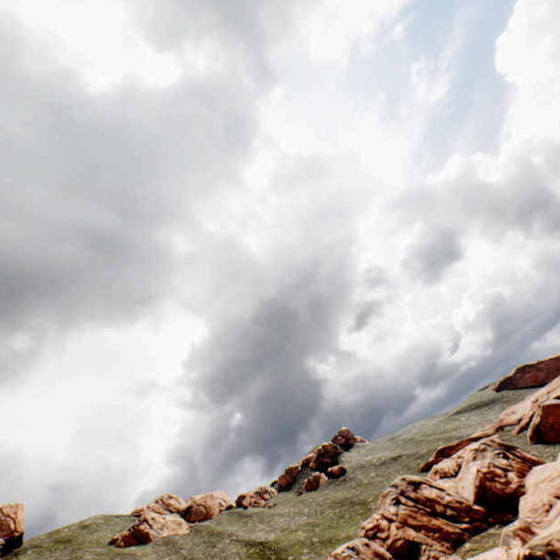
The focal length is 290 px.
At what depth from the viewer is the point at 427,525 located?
3712cm

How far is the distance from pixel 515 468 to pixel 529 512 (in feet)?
28.9

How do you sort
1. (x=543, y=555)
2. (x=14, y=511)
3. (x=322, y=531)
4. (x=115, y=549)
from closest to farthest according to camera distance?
(x=543, y=555), (x=322, y=531), (x=115, y=549), (x=14, y=511)

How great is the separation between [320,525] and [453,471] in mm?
26915

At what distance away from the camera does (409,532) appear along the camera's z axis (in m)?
36.5

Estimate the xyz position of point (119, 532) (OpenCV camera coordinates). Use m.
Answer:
(-42.12, 66.16, 74.89)

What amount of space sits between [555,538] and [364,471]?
57.3m

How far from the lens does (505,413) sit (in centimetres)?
7215

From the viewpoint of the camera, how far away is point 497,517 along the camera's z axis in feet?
120

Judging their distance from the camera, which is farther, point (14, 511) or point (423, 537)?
point (14, 511)

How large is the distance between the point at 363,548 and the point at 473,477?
20.1m

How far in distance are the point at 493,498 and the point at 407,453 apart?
1592 inches

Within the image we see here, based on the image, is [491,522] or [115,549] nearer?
[491,522]

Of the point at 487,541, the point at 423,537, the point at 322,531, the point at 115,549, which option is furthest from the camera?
the point at 115,549

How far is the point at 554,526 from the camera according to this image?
2877 centimetres

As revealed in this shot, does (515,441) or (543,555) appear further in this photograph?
(515,441)

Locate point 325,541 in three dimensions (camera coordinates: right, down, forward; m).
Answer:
(7.61, 43.91, 48.32)

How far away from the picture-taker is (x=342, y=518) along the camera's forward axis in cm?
5577

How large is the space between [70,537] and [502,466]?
99.2 meters

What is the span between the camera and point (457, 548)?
3432 centimetres

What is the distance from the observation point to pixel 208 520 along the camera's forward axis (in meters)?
72.6

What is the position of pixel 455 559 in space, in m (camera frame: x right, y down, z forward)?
(18.90, 30.28, 31.32)

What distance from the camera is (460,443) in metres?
63.3
